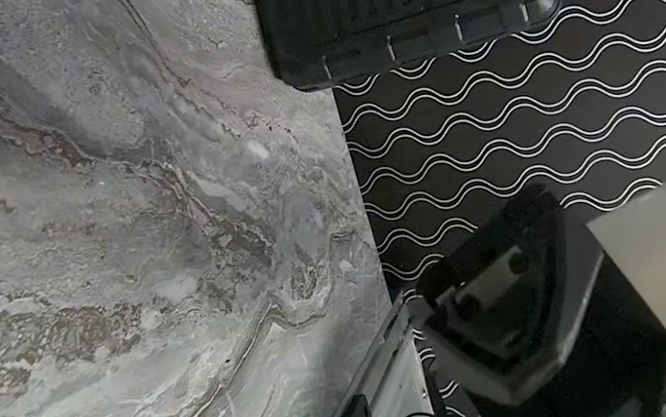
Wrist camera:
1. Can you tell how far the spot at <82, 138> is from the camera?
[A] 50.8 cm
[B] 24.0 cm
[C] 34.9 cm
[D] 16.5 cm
C
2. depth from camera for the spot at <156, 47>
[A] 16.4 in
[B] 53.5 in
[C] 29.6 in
A
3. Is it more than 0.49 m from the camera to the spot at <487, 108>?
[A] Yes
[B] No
A
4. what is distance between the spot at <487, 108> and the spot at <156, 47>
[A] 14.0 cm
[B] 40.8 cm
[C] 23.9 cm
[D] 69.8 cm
B
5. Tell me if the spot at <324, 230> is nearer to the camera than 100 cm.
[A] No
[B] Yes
B
